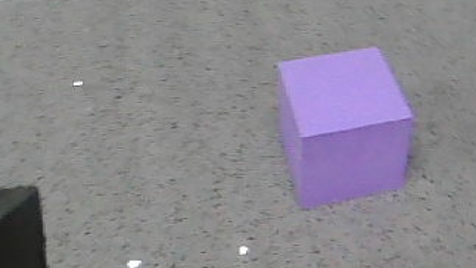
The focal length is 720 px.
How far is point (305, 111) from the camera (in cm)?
38.1
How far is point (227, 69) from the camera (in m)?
0.49
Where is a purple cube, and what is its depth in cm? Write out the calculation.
Location: (347, 118)
Edges: (333, 55), (361, 195)
Size in the image = √((361 - 333)² + (195 - 55)²) = 143 px
Actual size ≈ 8.0 cm
Distance from the camera = focal length · actual size / size in the image = 720 · 8.0 / 143 = 40.3 cm
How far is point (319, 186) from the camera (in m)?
0.39
